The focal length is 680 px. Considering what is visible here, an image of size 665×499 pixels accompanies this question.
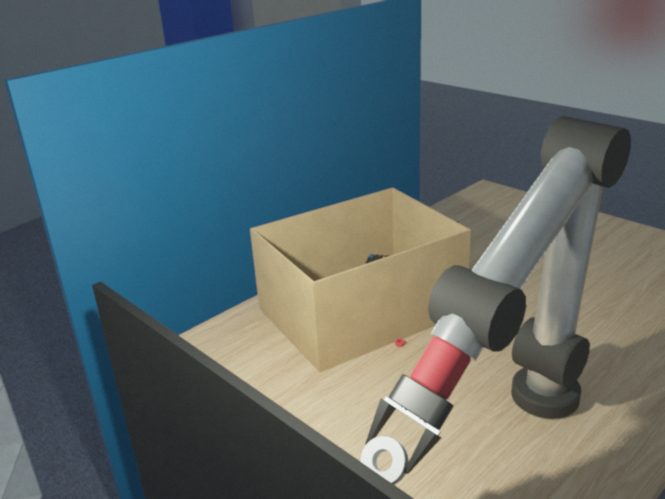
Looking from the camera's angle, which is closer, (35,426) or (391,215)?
(391,215)

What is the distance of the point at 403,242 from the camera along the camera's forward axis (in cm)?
176.2

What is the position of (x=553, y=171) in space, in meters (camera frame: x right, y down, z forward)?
(0.348, -0.123, 1.074)

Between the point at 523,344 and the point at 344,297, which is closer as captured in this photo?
the point at 523,344

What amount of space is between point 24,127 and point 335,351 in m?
0.828

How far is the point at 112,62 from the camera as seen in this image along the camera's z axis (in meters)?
1.572

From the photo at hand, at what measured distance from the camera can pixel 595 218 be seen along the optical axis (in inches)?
45.15

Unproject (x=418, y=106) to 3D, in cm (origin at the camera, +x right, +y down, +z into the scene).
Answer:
(30.5, -50.6, 241.7)

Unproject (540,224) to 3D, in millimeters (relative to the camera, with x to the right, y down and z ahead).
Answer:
(315, -38, 1029)

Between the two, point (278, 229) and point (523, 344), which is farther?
point (278, 229)

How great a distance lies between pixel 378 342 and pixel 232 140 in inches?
29.12

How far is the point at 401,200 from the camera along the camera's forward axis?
5.623ft

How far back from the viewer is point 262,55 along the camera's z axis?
1866mm

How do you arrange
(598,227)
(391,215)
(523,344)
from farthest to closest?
(598,227), (391,215), (523,344)

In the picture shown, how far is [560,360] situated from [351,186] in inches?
47.19

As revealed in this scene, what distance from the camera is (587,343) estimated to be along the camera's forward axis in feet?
4.125

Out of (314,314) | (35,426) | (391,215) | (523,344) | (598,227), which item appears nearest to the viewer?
(523,344)

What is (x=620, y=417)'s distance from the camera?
4.194 feet

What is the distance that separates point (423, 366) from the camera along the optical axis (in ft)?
3.216

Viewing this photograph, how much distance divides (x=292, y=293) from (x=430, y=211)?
404 millimetres

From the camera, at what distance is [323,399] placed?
1.364 meters

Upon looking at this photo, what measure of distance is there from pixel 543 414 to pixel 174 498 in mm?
821

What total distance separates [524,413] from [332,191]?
1124 mm
